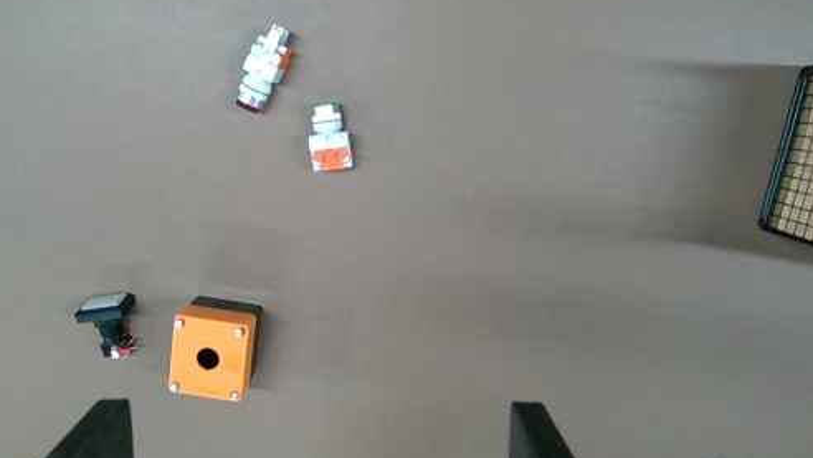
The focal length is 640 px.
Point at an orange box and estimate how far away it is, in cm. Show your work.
Location: (215, 329)
Edges: (173, 342), (255, 353)
Size in the image = sqrt((255 - 173)**2 + (353 - 342)**2) = 83 px
Physical size ~ 7.8 cm
Distance from the camera = focal length * physical size / size in the image = 640 * 7.8 / 83 = 60.1 cm
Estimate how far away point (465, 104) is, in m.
0.616
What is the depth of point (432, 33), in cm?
60.8
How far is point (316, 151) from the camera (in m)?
0.602
